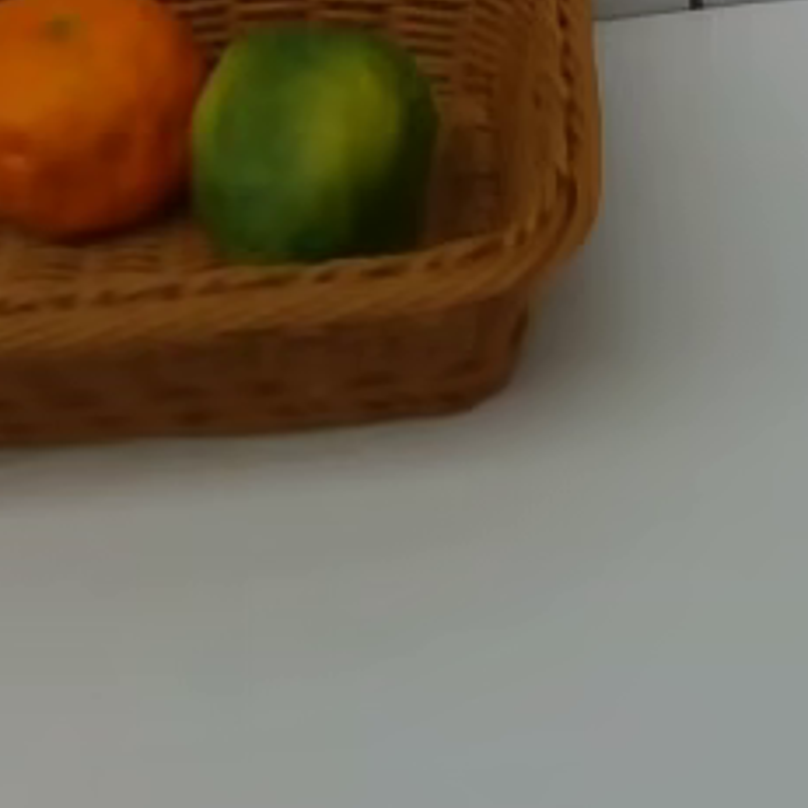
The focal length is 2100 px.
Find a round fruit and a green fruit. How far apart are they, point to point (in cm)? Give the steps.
Round fruit: pixel (68, 85), depth ≈ 57.0 cm
Green fruit: pixel (316, 120), depth ≈ 53.8 cm
Gap across the image ≈ 7.2 cm
Depth gap = 57.0 - 53.8 = 3.2 cm
Straight-line distance = sqrt(gap across the image^2 + depth gap^2) = sqrt(7.2^2 + 3.2^2) = 7.9 cm
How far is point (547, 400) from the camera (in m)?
0.562
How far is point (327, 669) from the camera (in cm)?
50.2
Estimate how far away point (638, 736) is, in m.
0.479
